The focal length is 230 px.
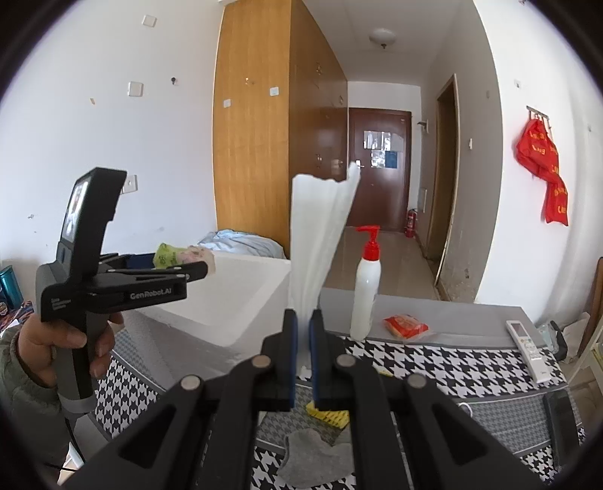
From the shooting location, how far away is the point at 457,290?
4.698 ft

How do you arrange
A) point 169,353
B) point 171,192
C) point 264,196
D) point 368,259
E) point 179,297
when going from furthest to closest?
point 264,196 > point 171,192 > point 368,259 > point 169,353 > point 179,297

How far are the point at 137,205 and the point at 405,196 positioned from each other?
3.533 metres

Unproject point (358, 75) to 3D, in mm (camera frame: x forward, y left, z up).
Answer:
(2630, -850, 2744)

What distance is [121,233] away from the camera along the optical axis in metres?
0.885

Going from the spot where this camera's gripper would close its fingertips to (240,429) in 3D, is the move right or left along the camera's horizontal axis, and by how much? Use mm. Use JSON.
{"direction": "left", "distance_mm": 17}

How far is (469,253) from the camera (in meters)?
1.287

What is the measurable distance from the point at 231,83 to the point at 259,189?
2.657 ft

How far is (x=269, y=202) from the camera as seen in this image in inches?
56.97

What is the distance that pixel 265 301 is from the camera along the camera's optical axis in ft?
0.715

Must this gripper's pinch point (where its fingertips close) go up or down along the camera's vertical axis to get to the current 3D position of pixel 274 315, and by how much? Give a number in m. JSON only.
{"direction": "down", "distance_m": 0.026}

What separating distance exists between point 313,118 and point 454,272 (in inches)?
66.05

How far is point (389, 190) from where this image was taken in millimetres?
3400

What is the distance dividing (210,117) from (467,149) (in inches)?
74.92

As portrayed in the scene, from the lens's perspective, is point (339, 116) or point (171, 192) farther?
point (339, 116)

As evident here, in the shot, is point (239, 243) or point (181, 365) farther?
point (239, 243)

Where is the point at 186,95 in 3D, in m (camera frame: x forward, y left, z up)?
(1.045, 0.722, 1.001)

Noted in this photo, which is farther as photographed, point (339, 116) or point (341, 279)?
point (339, 116)

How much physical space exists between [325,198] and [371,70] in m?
3.586

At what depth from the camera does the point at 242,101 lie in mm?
1233

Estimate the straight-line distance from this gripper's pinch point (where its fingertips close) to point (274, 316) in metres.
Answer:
0.120

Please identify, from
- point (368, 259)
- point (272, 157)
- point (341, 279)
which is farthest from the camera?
point (341, 279)

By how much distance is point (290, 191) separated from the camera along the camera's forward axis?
4.550 ft

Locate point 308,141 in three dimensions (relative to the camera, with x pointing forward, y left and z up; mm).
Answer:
(1601, -51, 876)

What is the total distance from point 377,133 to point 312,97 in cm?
205.4

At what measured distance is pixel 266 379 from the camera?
71mm

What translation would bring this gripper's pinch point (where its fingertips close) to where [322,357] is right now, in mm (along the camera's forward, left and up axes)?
(-50, -7, -1)
